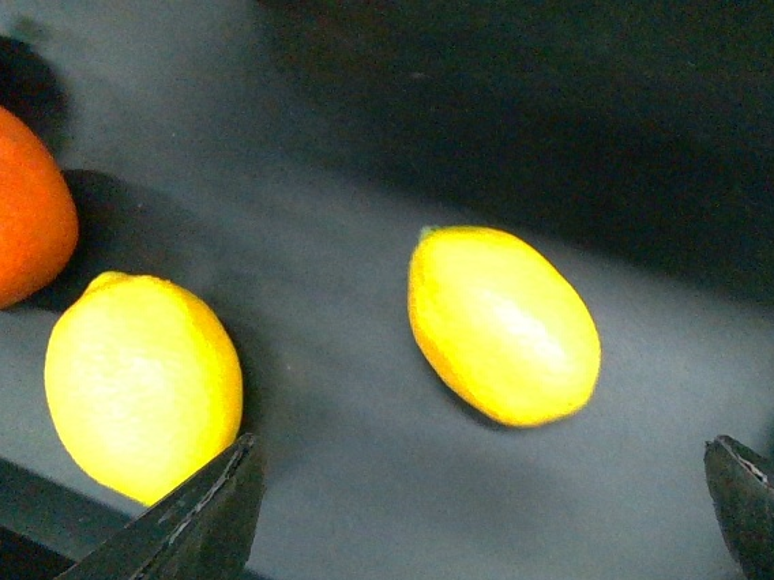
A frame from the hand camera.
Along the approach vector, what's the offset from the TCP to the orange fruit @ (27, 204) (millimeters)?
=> 141
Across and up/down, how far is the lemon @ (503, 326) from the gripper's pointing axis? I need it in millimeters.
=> 15 right, 22 down
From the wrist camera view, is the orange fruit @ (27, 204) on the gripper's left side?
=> Yes
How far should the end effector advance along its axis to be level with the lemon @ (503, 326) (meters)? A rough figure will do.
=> 0.09
